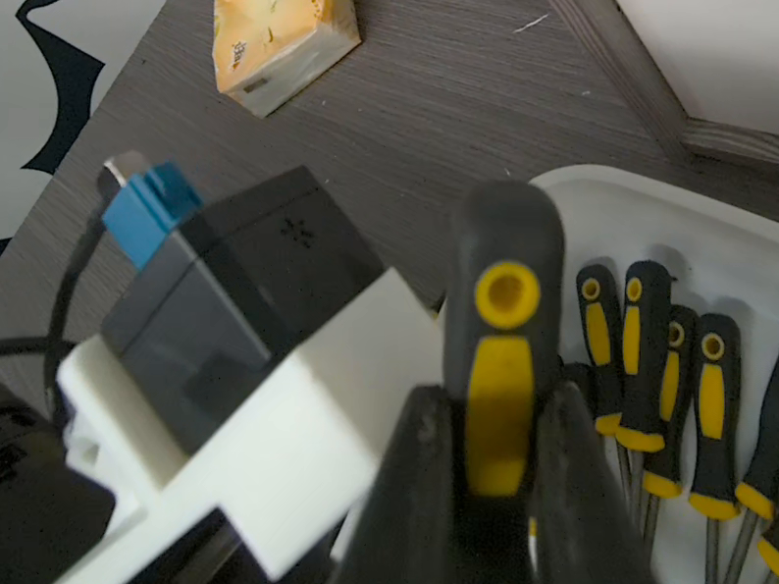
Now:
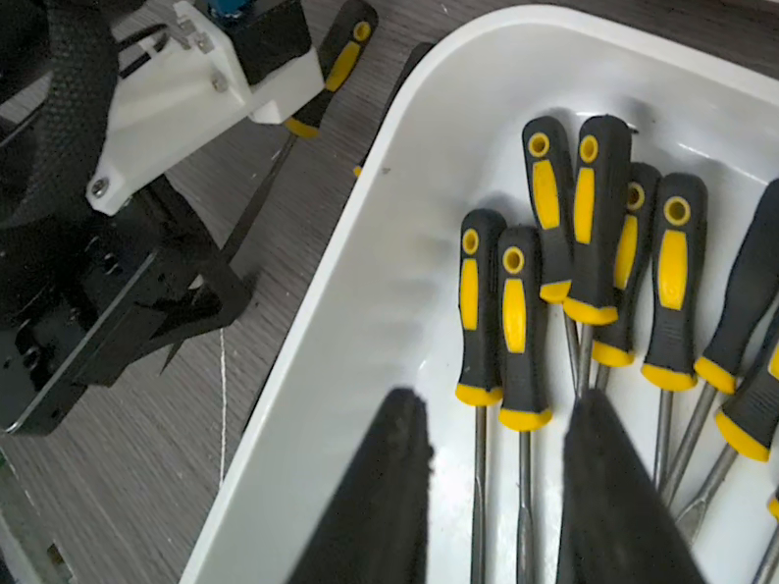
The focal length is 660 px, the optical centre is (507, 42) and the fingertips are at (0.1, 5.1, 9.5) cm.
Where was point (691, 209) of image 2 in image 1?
[725, 345]
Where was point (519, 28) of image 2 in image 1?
[569, 184]
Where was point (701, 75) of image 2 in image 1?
[729, 223]
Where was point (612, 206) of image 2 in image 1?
[656, 343]
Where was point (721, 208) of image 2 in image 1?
[751, 344]
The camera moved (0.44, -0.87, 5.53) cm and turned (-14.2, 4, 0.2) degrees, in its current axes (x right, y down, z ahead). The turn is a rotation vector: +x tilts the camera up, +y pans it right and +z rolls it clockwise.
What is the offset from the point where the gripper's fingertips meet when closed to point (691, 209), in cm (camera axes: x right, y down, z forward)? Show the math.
In image 1: (725, 345)
Lens distortion: small, but non-square pixels can throw off triangulation
Estimated depth ≈ 20.6 cm
Right of the camera ≈ 5.8 cm
Down from the camera ≈ 4.9 cm
From the fingertips = (right, down, depth) - fingertips = (5.8, 4.9, 20.6) - (0.1, 5.1, 9.5) = (5.7, -0.2, 11.1) cm
If I closed now, would that point be between the fingertips? no
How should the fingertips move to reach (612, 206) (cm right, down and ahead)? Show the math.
In image 1: (656, 343)
Lens distortion: small, but non-square pixels can throw off triangulation
Estimated depth ≈ 20.9 cm
Right of the camera ≈ 3.3 cm
Down from the camera ≈ 4.9 cm
From the fingertips = (right, down, depth) - fingertips = (3.3, 4.9, 20.9) - (0.1, 5.1, 9.5) = (3.2, -0.2, 11.4) cm
If I closed now, would that point be between the fingertips? no
